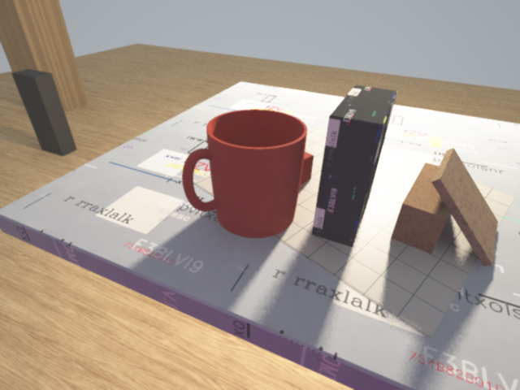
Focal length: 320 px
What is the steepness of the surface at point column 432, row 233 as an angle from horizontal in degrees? 90
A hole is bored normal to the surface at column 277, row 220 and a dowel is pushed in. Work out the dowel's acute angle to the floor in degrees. 4
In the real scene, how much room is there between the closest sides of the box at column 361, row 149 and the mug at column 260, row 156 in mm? 21
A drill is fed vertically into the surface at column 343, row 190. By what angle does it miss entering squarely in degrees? 90
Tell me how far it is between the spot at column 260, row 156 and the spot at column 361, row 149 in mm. 81
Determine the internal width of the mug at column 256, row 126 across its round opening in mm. 88
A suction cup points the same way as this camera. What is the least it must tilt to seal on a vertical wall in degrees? 34
